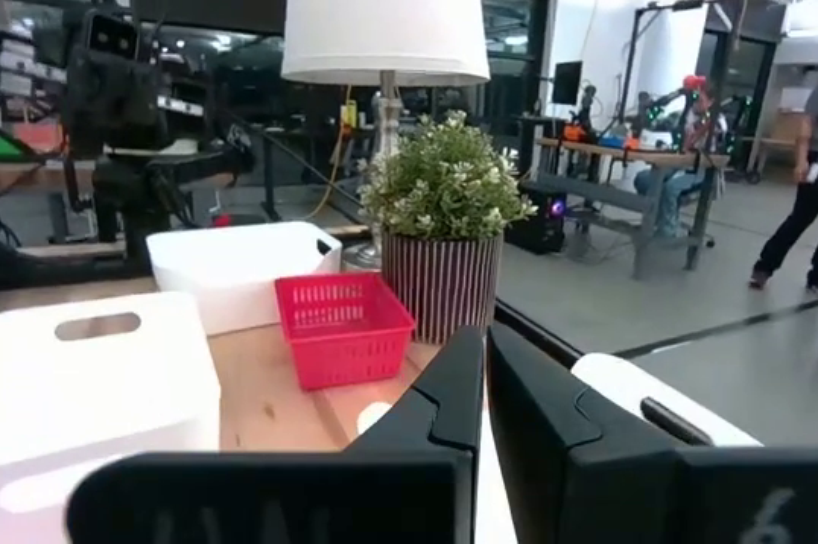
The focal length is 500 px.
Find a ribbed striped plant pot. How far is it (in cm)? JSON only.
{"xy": [438, 272], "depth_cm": 49.3}
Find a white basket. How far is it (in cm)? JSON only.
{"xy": [76, 404], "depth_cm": 39.2}
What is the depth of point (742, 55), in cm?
465.8
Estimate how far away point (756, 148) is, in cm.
479.0
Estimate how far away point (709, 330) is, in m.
2.600
